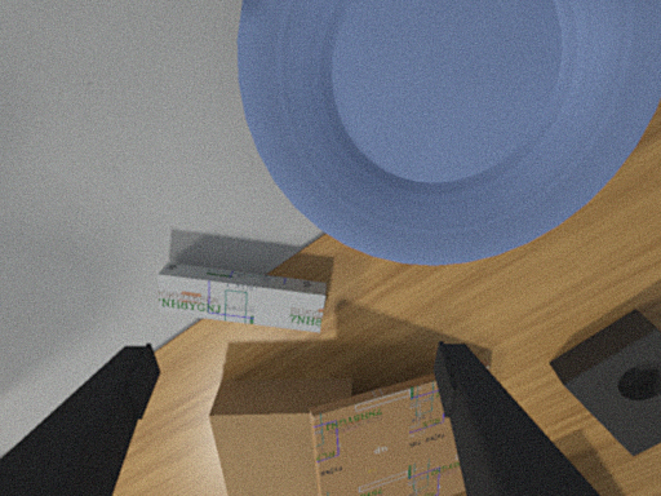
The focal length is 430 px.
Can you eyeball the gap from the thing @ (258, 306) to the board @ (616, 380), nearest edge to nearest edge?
11.9 cm.
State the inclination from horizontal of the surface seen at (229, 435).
0 deg.
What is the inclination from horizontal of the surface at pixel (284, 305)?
0 deg.
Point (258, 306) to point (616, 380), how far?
17.3 cm.
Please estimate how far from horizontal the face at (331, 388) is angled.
90 deg.
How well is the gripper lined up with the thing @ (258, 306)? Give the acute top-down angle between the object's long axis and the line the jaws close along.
8 deg.
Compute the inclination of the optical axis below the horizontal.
64 deg.
